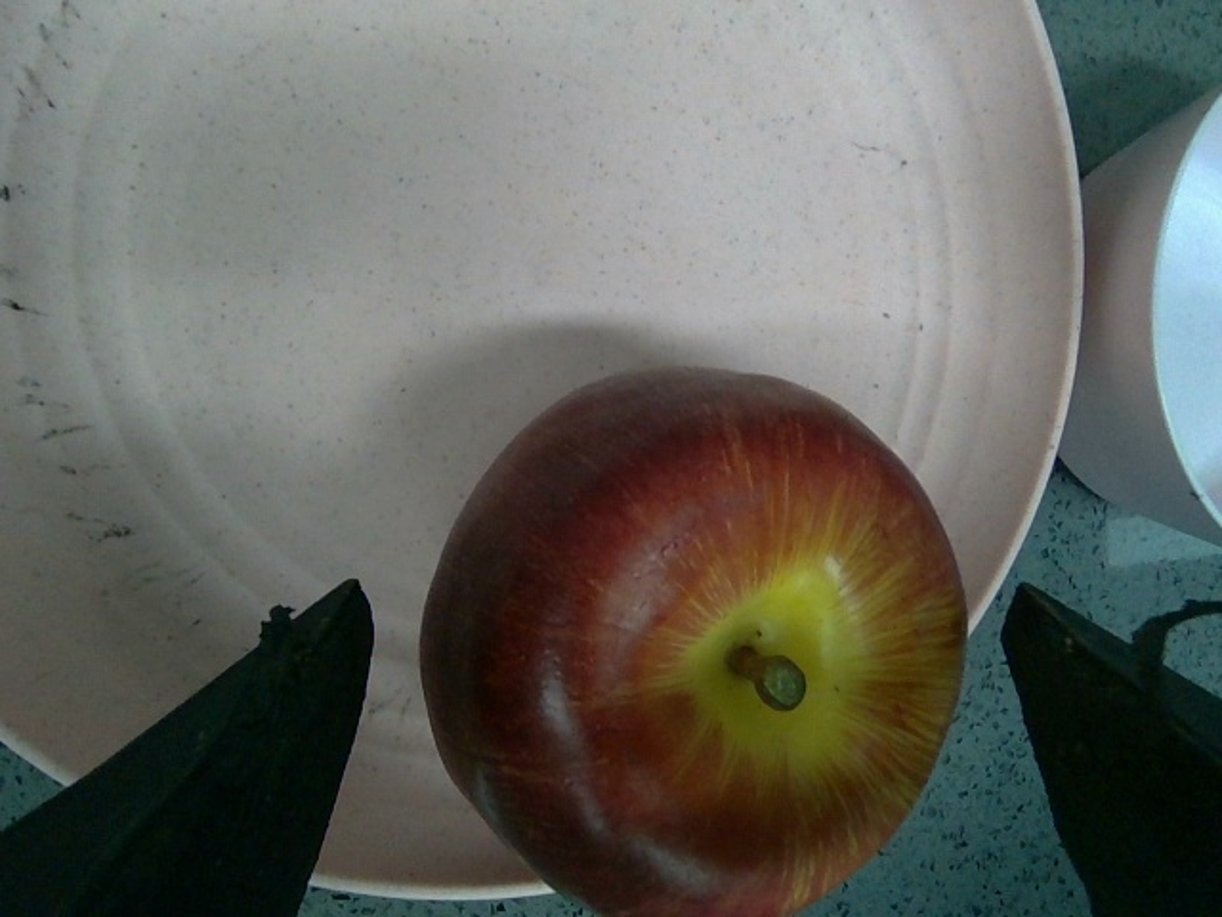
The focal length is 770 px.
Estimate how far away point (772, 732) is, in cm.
9.1
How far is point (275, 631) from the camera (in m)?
0.087
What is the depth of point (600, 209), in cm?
15.6
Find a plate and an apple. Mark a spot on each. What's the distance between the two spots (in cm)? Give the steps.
Plate: at (325, 239), depth ≈ 14.1 cm
Apple: at (694, 629), depth ≈ 8.8 cm
Gap in the image plane ≈ 8.7 cm
Depth gap = 14.1 - 8.8 = 5.3 cm
Distance = √(gap in the image plane² + depth gap²) = √(8.7² + 5.3²) = 10.2 cm
